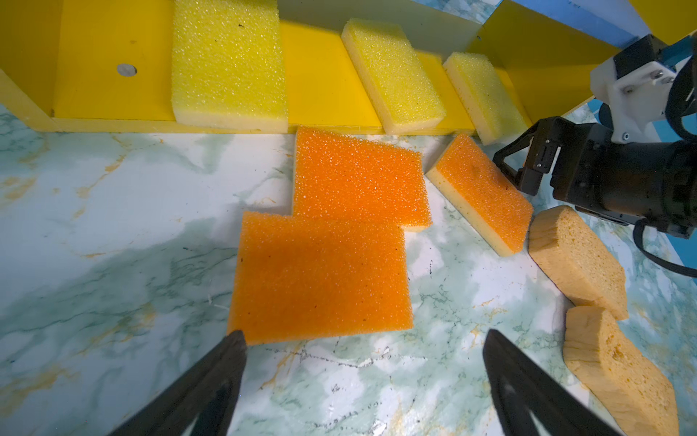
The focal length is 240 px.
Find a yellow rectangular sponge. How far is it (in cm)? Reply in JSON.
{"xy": [620, 376], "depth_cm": 22.3}
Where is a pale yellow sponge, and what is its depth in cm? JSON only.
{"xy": [228, 71], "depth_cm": 16.6}
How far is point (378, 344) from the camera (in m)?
0.180
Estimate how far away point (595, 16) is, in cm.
18.1
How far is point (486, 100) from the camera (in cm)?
29.8
